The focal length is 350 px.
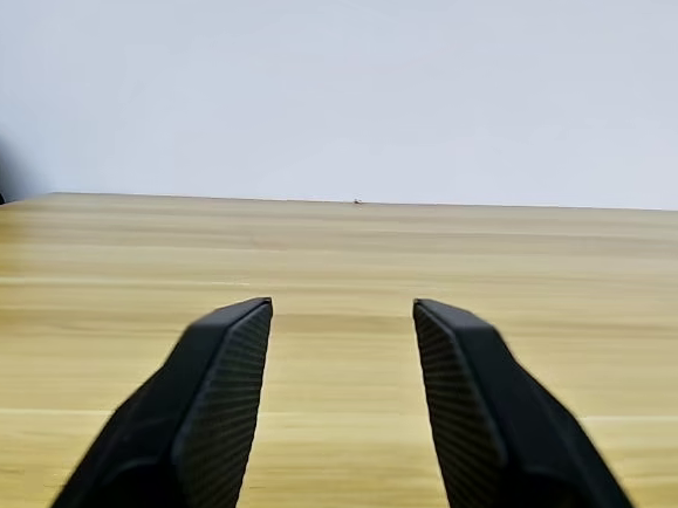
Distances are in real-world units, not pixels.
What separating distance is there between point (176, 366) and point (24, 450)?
206 millimetres

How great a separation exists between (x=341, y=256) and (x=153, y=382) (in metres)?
0.425

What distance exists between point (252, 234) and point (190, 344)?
1.635 feet

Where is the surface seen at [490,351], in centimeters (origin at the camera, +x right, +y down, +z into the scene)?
(2.9, 1.9, 6.8)

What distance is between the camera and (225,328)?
72mm

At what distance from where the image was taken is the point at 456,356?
0.068 meters

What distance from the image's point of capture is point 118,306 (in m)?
0.332

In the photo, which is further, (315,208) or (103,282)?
(315,208)

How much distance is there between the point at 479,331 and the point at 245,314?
51 millimetres

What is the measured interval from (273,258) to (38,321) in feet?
0.812

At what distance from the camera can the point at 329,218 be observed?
66.7cm

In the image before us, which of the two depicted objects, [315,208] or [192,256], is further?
[315,208]

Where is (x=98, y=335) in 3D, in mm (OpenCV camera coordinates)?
(-200, 68, 287)

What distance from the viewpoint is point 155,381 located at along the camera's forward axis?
0.060 m

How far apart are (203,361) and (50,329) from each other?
12.52 inches

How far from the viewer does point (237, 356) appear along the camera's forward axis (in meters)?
0.072

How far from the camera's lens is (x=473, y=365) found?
0.212ft

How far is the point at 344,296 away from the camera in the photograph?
37.6 cm

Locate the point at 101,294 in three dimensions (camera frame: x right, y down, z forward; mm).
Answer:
(-240, 41, 351)

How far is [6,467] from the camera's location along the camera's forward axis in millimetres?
172
